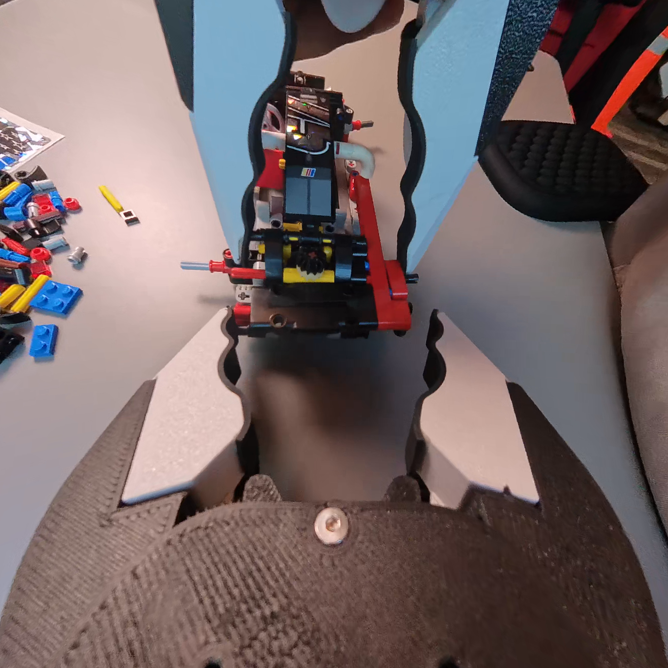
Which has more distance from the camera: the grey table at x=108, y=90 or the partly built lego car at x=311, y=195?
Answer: The grey table is the more distant one.
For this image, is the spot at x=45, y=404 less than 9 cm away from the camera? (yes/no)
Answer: No.
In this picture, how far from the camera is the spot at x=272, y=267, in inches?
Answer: The camera is 4.9 in from the spot at x=272, y=267.
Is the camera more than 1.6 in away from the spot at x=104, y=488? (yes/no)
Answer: Yes.
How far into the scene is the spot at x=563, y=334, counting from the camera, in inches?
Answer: 8.2 in or so.
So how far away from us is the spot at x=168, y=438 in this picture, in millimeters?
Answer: Approximately 69 mm.
